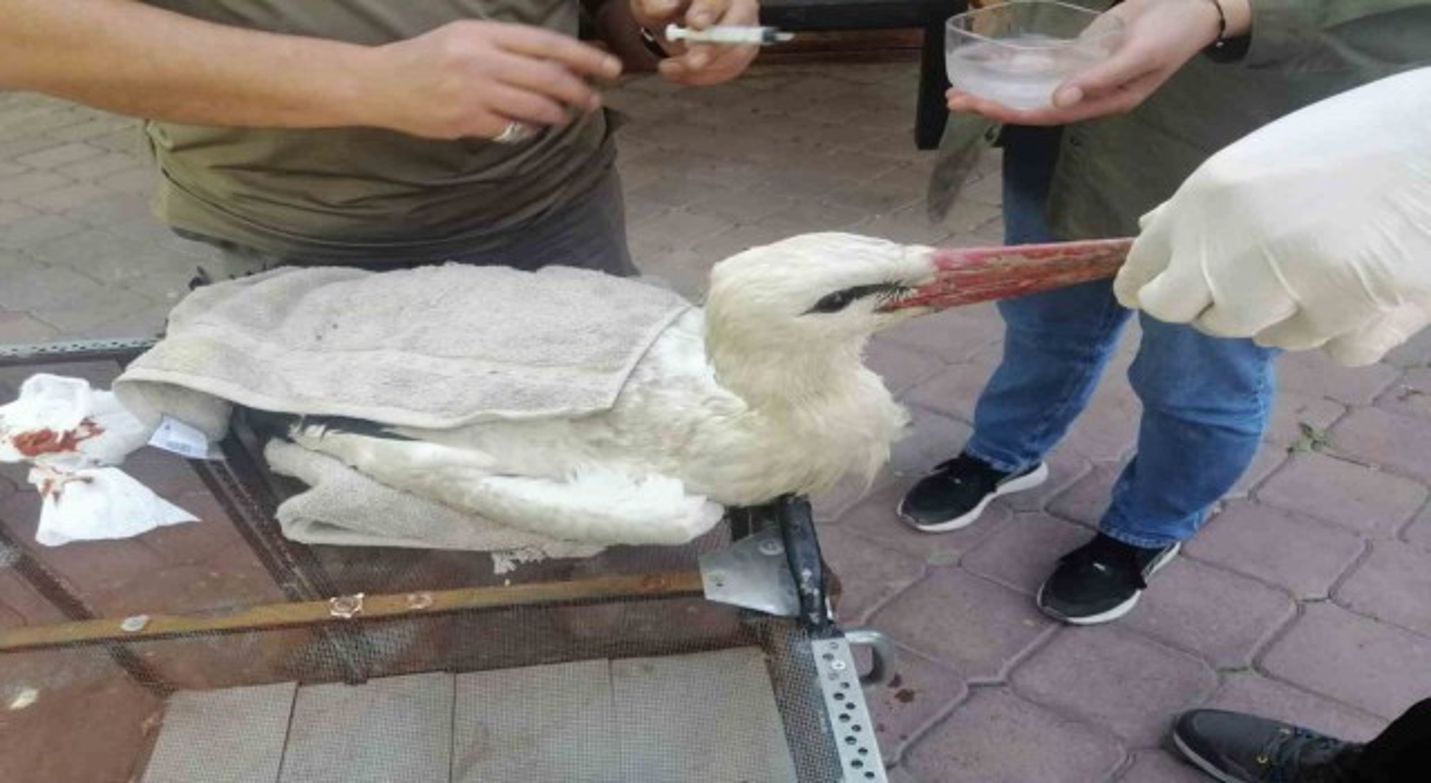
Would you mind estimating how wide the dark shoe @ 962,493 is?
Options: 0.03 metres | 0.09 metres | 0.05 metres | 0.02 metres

0.09 metres

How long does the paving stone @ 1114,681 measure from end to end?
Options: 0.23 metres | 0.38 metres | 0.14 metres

0.23 metres

